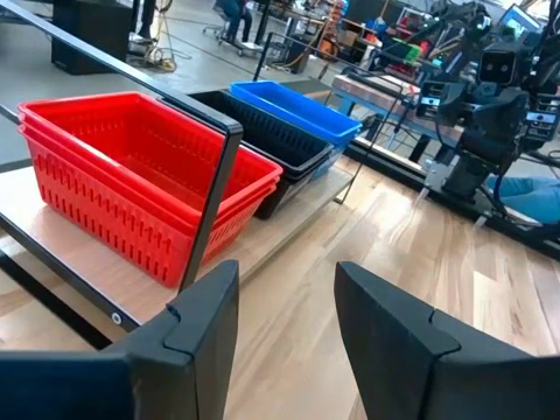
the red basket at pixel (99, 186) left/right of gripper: left
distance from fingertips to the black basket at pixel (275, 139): 34 cm
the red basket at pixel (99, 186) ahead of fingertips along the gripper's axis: 12 cm
